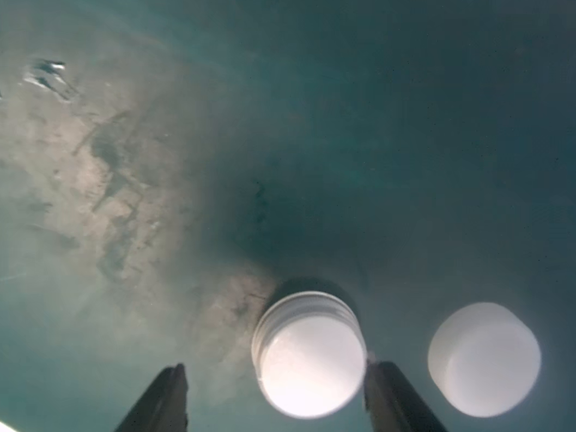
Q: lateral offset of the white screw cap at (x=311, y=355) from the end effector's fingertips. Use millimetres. 13 millimetres right, approximately.
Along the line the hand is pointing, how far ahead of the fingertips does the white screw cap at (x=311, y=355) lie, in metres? It's 0.023 metres.
